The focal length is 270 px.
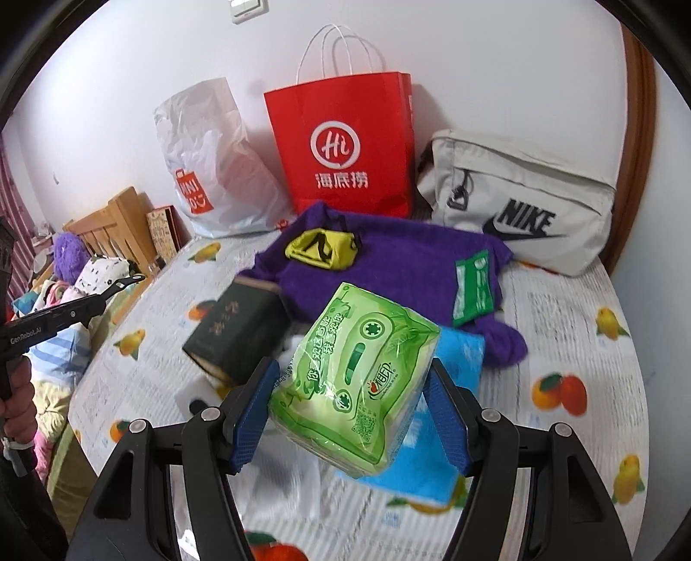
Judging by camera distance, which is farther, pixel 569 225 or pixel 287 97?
pixel 287 97

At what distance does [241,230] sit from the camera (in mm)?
492

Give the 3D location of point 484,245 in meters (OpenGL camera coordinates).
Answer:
(0.201, 0.073, -0.359)

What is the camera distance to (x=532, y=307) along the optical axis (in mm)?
304

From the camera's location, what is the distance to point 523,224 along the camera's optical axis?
32.7 cm

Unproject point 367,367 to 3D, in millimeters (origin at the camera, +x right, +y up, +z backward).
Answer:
(6, -29, -101)

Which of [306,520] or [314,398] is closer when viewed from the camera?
[314,398]

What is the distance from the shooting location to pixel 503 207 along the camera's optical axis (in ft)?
1.088

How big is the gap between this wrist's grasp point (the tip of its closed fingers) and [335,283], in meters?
0.252

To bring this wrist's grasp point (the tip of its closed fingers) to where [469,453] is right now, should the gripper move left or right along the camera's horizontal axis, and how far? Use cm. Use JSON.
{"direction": "right", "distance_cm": 3.3}

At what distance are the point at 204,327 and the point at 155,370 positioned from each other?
147 mm

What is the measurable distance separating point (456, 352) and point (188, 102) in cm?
51.9

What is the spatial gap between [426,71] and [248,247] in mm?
480

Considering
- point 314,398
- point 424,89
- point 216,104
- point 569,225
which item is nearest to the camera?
point 314,398

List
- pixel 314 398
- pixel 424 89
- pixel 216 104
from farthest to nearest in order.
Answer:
pixel 424 89 > pixel 216 104 > pixel 314 398

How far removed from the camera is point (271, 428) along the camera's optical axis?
0.797ft

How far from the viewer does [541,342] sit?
26.6 cm

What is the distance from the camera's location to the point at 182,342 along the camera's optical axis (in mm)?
337

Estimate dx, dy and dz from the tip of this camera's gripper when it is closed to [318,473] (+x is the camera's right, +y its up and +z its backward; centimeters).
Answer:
(-3.1, -13.1, -7.7)

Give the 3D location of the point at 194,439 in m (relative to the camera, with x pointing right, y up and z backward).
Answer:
(-0.046, -0.043, -0.059)

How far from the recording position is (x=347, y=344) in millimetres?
106

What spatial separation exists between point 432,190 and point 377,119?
0.149 meters

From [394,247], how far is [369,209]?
93mm

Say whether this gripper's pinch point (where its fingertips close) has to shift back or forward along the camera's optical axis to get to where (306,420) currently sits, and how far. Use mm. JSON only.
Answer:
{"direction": "back", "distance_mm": 35}

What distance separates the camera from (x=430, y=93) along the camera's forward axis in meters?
0.373

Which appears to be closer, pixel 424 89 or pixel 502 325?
pixel 502 325
